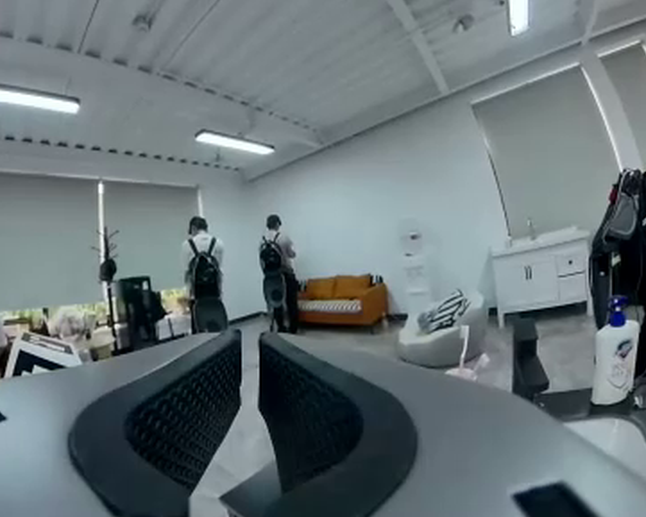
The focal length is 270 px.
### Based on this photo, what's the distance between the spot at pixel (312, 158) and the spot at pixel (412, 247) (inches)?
81.0

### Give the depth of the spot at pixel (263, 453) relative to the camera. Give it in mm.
1545

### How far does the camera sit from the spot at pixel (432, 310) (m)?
2.810

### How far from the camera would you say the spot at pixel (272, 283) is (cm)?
359.6

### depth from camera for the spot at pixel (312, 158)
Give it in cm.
416.8

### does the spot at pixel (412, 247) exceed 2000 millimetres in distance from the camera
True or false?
true

